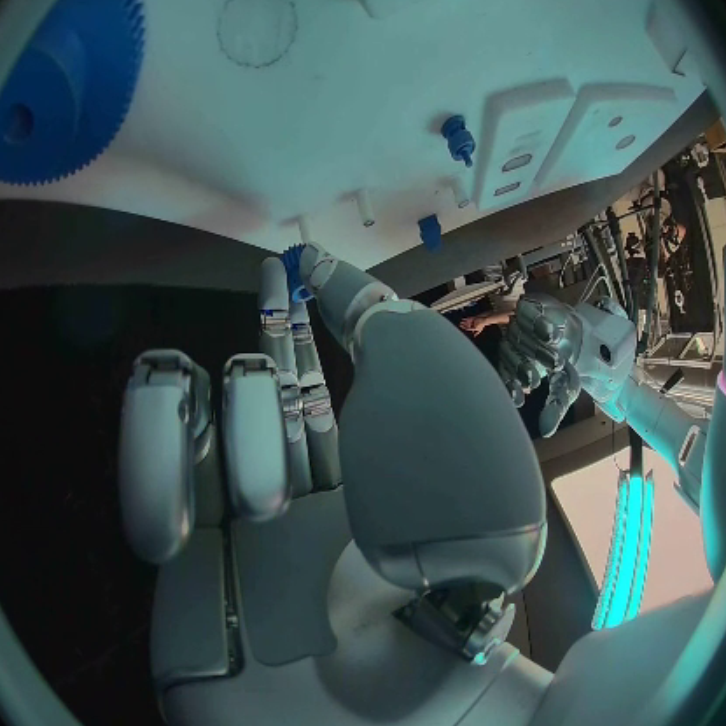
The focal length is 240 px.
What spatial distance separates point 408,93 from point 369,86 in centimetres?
1.8

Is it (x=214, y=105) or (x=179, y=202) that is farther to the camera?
(x=179, y=202)

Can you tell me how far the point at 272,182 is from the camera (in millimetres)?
101

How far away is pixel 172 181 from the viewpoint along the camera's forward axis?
0.226 ft

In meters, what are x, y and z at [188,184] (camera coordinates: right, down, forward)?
(-0.078, -0.064, 0.076)

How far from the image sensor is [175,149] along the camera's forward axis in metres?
0.058

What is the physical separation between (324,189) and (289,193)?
21mm

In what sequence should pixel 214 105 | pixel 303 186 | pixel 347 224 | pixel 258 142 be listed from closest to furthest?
pixel 214 105
pixel 258 142
pixel 303 186
pixel 347 224

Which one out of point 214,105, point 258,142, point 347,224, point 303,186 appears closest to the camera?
point 214,105

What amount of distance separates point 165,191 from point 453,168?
171 mm

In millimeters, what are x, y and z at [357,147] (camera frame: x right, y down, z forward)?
(-2, -86, 99)

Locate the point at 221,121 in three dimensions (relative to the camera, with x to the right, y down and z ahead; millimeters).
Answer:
(-51, -71, 59)

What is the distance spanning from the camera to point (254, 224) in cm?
12.5

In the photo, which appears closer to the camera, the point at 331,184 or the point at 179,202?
the point at 179,202

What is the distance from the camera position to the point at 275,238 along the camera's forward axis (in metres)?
0.150

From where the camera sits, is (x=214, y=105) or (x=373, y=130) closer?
(x=214, y=105)

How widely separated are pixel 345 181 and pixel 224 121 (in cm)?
7.5

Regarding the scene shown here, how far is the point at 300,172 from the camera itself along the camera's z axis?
0.335 feet

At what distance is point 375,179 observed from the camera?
128 mm

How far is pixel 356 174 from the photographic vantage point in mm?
118

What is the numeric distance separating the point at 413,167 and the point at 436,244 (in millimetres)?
87

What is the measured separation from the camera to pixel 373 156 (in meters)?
0.109

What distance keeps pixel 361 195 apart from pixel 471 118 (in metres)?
0.077
